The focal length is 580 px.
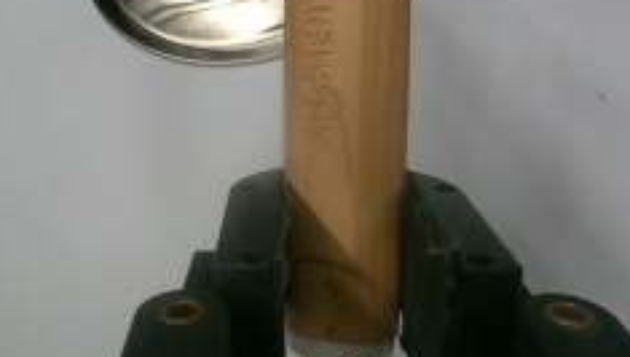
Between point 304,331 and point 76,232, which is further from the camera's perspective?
point 76,232

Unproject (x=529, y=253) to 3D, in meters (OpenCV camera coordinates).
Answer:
(0.069, 0.025, 0.193)

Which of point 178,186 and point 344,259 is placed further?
point 178,186

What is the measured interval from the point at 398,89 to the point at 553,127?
5.08 inches

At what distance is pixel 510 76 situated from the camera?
0.716 ft

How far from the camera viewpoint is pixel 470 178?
0.205 metres

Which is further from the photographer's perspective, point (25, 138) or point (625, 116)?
point (25, 138)

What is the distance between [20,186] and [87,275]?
0.050 m

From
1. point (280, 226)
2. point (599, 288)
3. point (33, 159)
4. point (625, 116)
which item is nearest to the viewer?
point (280, 226)

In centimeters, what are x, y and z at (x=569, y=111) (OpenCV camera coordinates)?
(8.9, -2.3, 21.1)

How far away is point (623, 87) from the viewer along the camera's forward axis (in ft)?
0.695

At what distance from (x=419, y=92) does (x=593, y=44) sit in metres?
0.065

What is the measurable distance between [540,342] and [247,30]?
7.62 inches

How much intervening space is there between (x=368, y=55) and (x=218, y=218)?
12.6cm

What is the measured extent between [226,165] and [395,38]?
5.08 inches

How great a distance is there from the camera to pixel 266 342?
0.253ft

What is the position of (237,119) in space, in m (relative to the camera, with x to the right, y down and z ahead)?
(-0.030, -0.023, 0.224)

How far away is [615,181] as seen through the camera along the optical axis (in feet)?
0.653

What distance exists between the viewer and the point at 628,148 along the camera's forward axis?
203 mm

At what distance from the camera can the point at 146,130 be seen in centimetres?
22.7

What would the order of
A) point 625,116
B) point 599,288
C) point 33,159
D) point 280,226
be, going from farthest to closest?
1. point 33,159
2. point 625,116
3. point 599,288
4. point 280,226

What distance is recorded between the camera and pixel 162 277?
0.668 ft

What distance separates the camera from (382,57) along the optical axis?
0.097 metres
